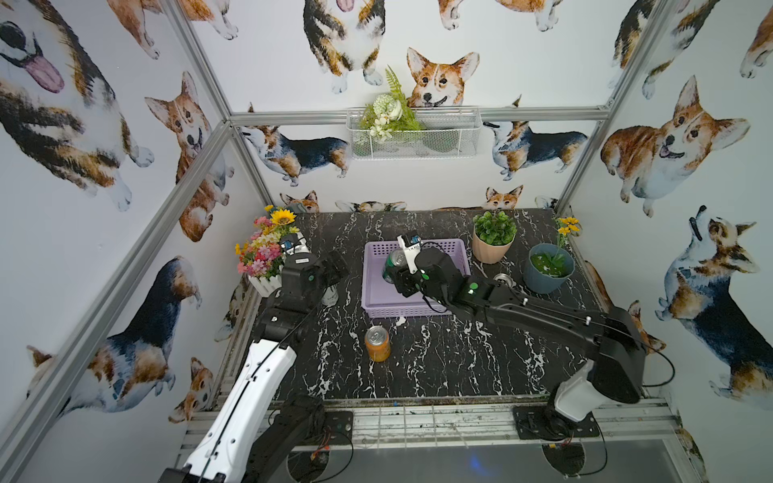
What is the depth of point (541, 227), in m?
1.201
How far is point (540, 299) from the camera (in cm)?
98.4
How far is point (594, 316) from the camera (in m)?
0.465
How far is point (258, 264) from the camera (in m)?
0.857
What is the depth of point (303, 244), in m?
0.654
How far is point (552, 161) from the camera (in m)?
1.108
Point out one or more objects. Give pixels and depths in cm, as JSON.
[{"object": "white green artificial flower bunch", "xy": [379, 126], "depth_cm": 81.2}, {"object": "aluminium mounting rail frame", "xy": [647, 422], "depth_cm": 76.9}]
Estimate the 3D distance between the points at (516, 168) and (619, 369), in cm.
85.5
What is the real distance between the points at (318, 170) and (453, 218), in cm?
55.8
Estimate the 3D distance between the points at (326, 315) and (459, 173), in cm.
69.9
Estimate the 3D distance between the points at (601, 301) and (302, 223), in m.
1.142
